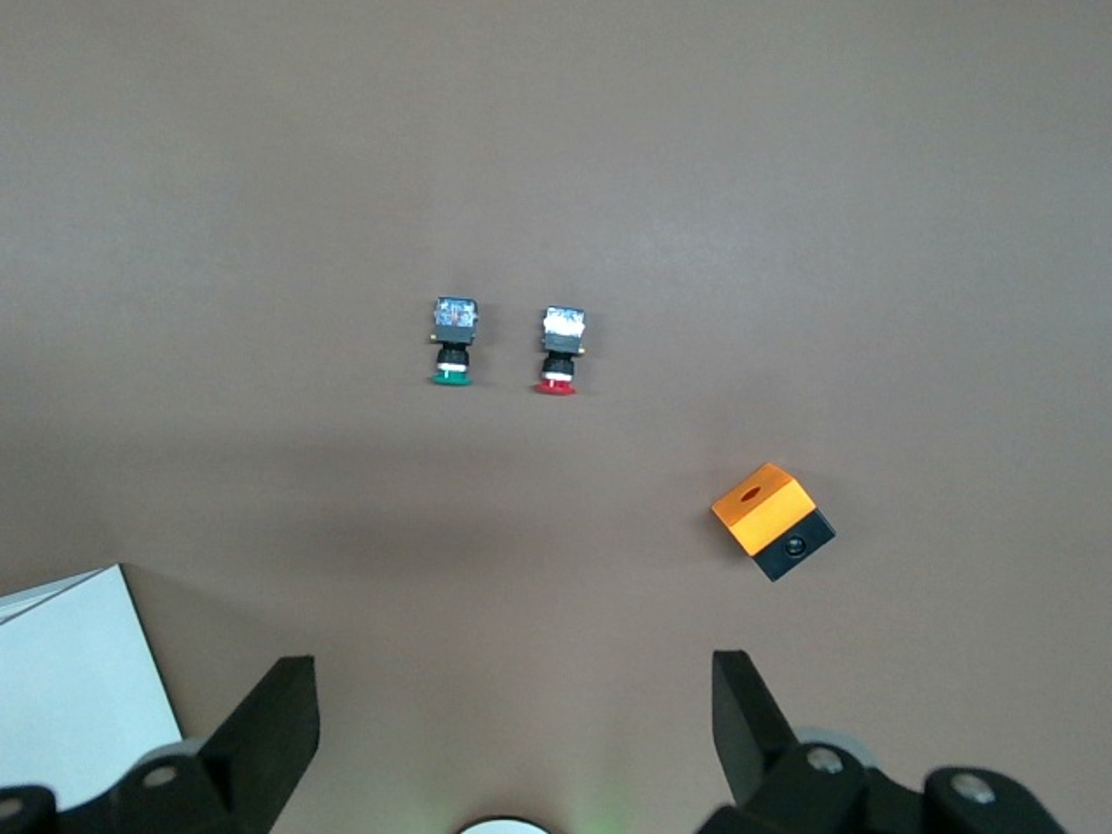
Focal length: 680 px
### Can the hand, opened 30 millimeters, get around the orange block at (767, 504)?
nope

### How far into the scene is the orange block at (767, 504), counting from the camera?
580 millimeters

